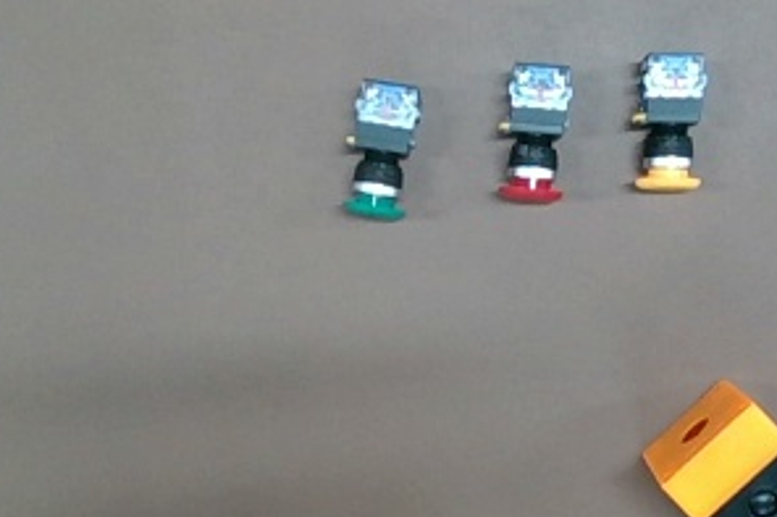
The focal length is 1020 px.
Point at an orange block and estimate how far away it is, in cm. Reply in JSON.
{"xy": [725, 436], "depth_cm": 57.7}
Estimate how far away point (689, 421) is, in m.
0.635
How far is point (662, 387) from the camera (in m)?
0.651
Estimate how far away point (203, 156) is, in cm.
62.7
